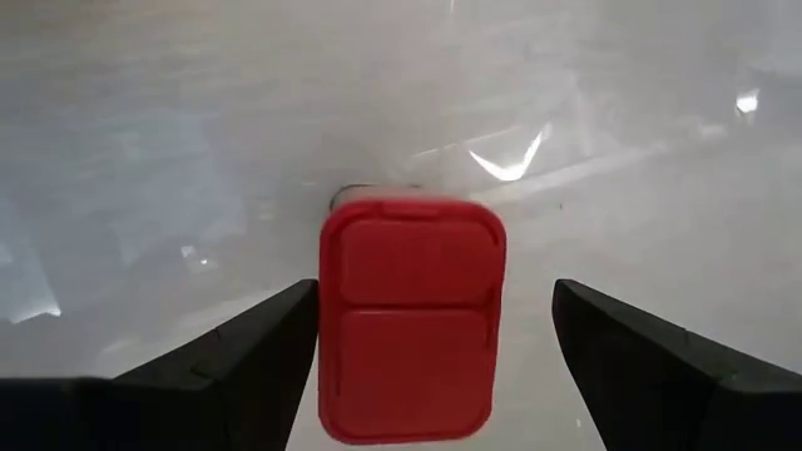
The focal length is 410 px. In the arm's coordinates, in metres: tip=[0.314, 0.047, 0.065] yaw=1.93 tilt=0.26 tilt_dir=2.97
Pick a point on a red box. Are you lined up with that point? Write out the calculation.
Red box: pixel (414, 246)
Going straight down, the gripper lands at: (441, 300)
Offset right in the image ≈ -0.009 m
Offset up in the image ≈ 0.017 m
Image right, in the arm's axes = (cos(yaw), sin(yaw)) = (cos(1.93), sin(1.93)) = (-0.352, 0.936)
Image up, in the arm's axes = (-sin(yaw), cos(yaw)) = (-0.936, -0.352)
Move = offset right * image right + offset up * image up = -0.009 * (-0.352, 0.936) + 0.017 * (-0.936, -0.352) = (-0.013, -0.014) m
Target = tip + move = (0.314, 0.047) + (-0.013, -0.014) = (0.301, 0.033) m
Length of the move = sqrt((-0.013)^2 + (-0.014)^2) = 0.019 m
Lined up (within 0.02 m)? 0.019 < 0.02, so yes
